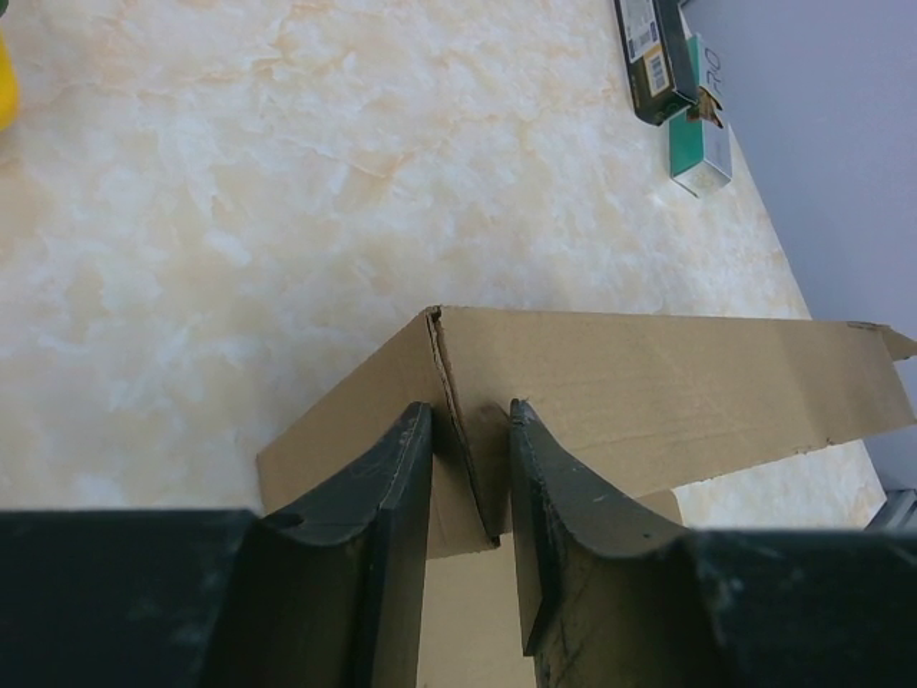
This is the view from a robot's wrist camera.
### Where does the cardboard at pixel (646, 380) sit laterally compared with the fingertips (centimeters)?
6.0 right

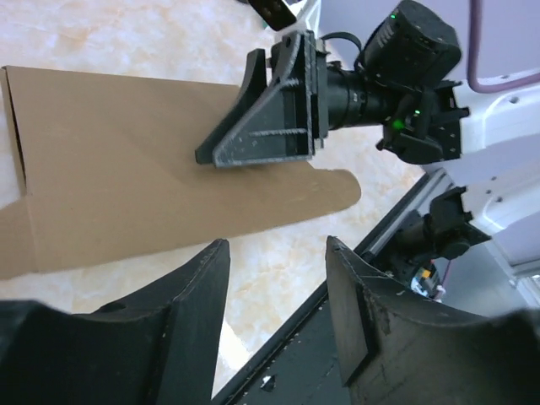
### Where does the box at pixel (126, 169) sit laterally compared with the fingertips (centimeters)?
12.0 left

